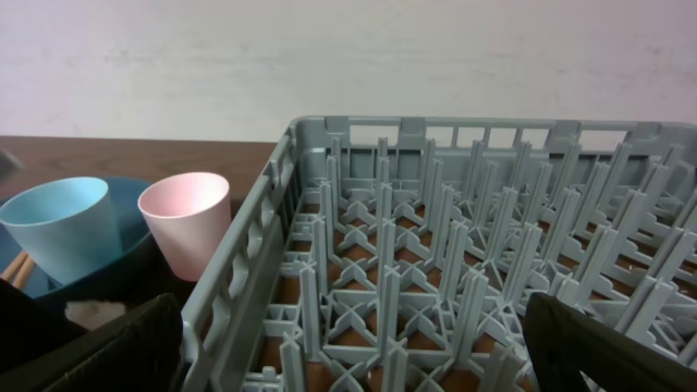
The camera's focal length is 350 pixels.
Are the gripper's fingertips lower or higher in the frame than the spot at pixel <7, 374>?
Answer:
Higher
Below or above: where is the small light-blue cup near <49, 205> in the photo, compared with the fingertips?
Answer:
Above
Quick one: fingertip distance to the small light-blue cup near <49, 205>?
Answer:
Approximately 34.2 centimeters
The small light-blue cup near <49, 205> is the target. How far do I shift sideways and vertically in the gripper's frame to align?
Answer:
Left: 26.5 centimeters / down: 6.7 centimeters
